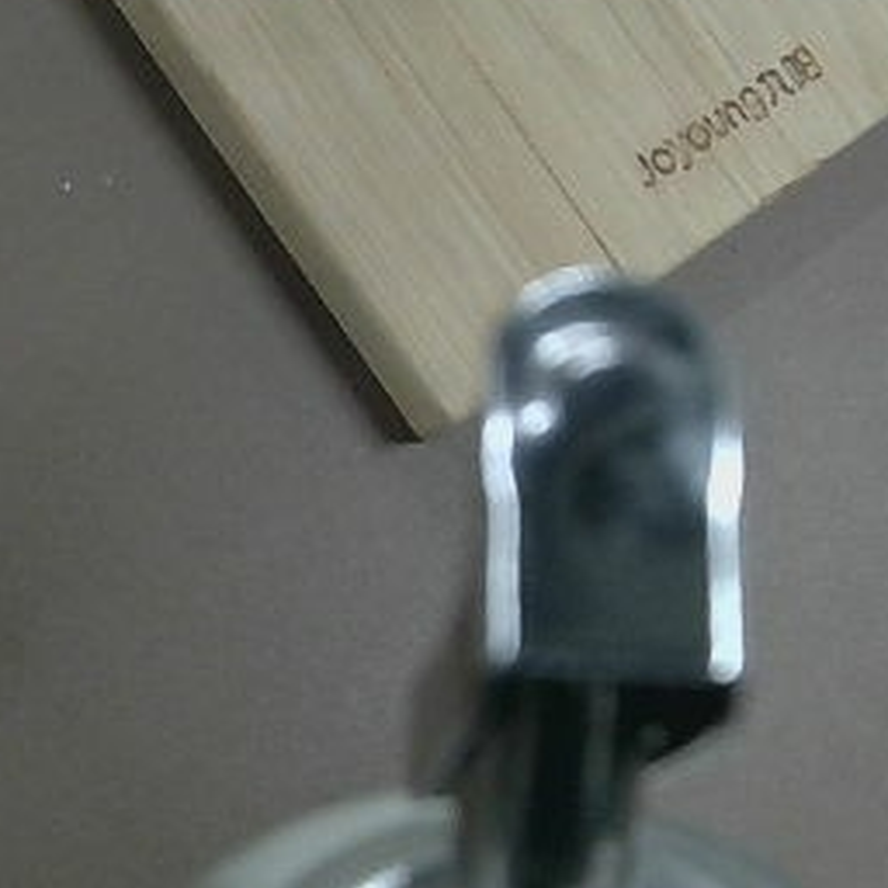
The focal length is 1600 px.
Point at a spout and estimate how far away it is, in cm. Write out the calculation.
Pixel: (605, 445)
Edges: (486, 672), (731, 694)
Span in pixels = sqrt((731 - 486)^2 + (694 - 672)^2) = 246 px
Physical span ≈ 1.9 cm
Distance = focal length * physical span / span in pixels = 1600 * 1.9 / 246 = 12.4 cm
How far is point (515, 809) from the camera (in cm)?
12.6
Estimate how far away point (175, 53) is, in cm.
37.2
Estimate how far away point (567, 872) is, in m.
0.130
